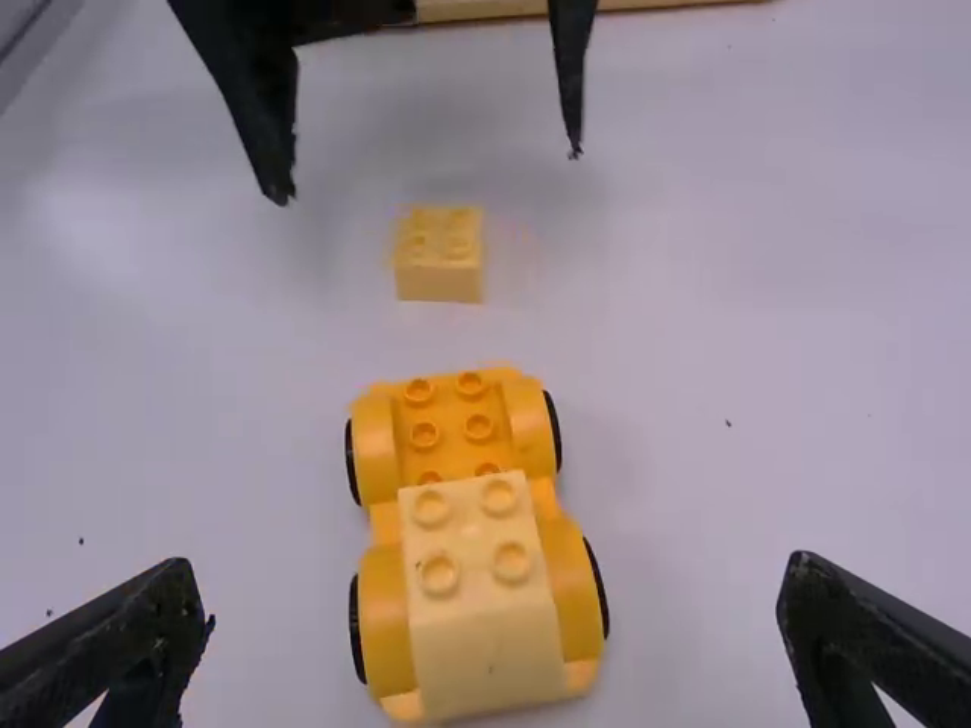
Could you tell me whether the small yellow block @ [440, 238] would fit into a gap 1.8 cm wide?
No
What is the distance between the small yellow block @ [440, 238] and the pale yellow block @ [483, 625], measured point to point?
14.9 cm or so.
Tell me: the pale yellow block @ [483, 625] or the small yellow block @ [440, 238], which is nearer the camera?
The pale yellow block is in front.
